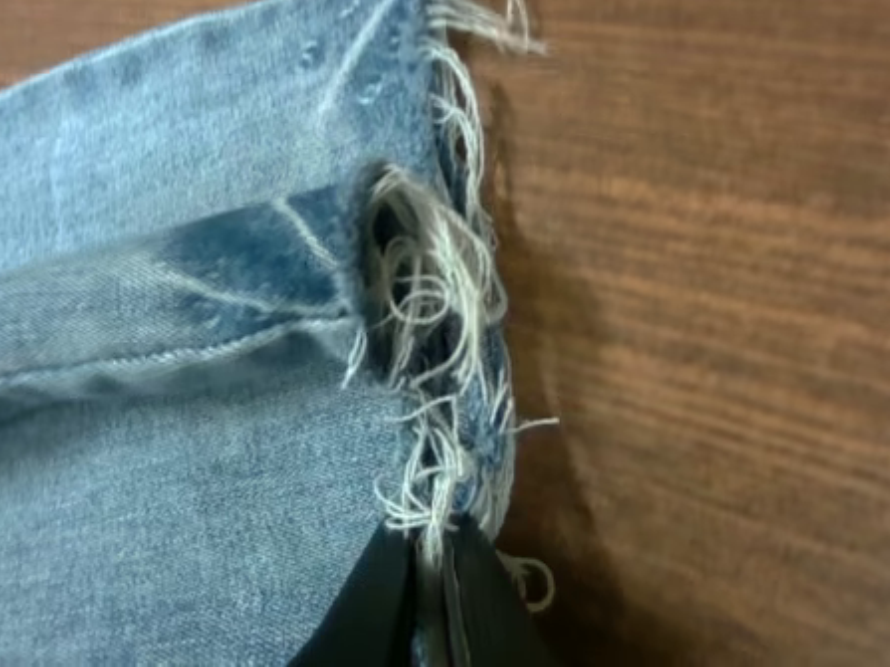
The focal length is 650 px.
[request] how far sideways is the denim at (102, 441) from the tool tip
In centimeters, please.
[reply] Close to 6.5 cm to the left.
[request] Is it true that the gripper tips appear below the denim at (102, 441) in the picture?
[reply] Yes.
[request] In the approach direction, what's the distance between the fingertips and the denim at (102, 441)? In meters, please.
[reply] It's 0.034 m.
